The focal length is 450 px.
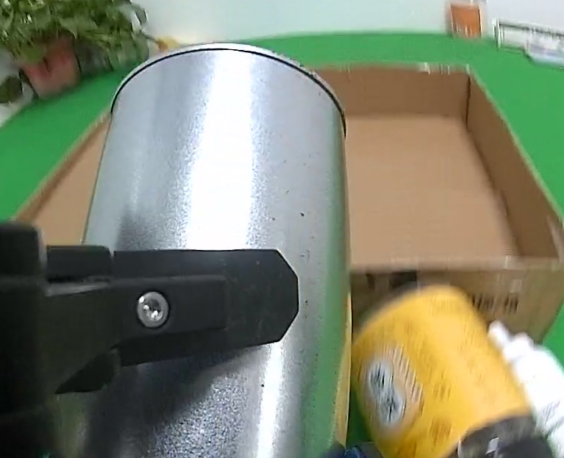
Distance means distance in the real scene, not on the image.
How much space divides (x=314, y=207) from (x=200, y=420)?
0.06m

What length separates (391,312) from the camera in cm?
23.3

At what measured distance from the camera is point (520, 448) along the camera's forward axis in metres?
0.16

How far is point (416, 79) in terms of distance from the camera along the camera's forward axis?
536 mm

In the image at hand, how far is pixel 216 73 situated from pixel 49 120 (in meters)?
0.87

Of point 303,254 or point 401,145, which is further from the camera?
point 401,145

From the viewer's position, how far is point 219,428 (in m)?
0.09

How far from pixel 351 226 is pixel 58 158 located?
19.54 inches

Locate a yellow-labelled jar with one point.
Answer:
[434,395]

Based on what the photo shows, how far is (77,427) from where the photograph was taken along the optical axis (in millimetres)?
90

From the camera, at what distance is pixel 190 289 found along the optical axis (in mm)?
79

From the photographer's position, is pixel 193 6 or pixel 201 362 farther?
pixel 193 6

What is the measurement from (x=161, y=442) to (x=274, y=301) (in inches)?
1.55

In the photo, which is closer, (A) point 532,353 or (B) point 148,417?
(B) point 148,417

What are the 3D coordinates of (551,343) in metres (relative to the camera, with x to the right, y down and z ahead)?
(0.206, 0.071, 0.291)

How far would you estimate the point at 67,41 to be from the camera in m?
0.95

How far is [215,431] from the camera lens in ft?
0.29

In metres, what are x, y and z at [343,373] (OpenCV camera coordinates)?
(0.017, 0.037, 0.116)
